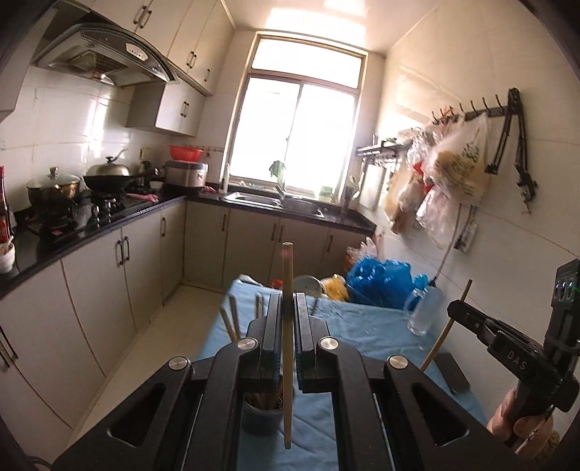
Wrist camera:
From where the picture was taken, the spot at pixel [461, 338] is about 2ft away.
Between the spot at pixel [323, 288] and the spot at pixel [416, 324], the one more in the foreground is the spot at pixel [416, 324].
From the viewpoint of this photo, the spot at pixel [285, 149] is 7ft away.
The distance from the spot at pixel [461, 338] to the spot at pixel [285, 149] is 7ft.
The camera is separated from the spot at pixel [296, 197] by 6ft.
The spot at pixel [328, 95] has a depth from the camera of 6ft.
